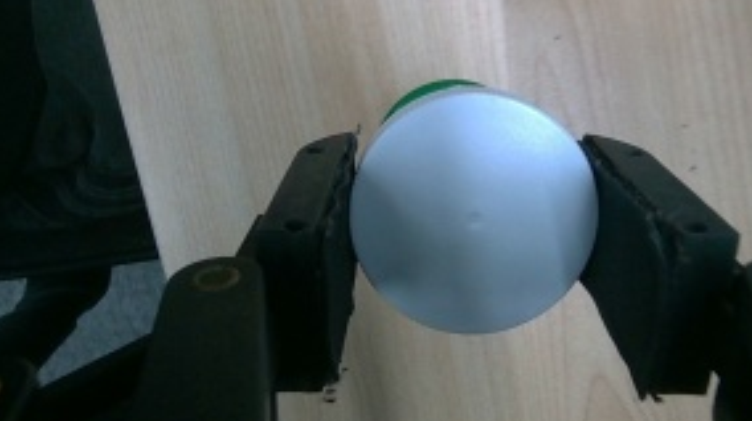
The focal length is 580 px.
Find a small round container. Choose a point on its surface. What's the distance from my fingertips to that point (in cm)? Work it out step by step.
Where the fingertips would meet: pixel (462, 186), depth ~ 11.2 cm
Small round container: pixel (475, 194), depth ~ 9.0 cm
Forward = object depth - fingertip depth = 9.0 - 11.2 = -2.2 cm
Right of the fingertips ~ 0.0 cm
Down from the fingertips ~ 0.0 cm
Total distance = sqrt(forward**2 + right**2 + down**2) = sqrt((-2.2)**2 + 0.0**2 + 0.0**2) = 2.2 cm
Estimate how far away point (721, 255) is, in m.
0.071
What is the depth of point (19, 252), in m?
0.332
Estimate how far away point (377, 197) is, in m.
0.091
